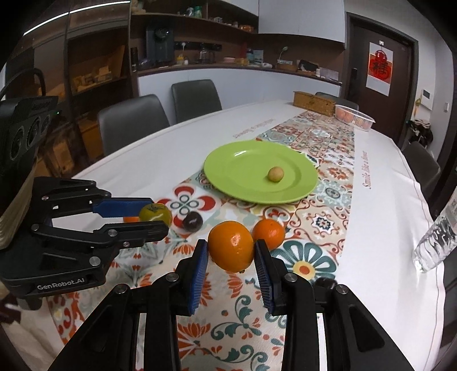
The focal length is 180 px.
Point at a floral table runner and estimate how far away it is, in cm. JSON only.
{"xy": [230, 332], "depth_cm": 13.5}
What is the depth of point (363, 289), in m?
0.15
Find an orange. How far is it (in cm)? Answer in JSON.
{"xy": [230, 244], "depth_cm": 10.8}
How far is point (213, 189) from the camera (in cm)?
30.5
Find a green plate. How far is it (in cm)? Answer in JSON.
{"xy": [237, 168], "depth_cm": 34.6}
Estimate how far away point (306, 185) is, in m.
0.29
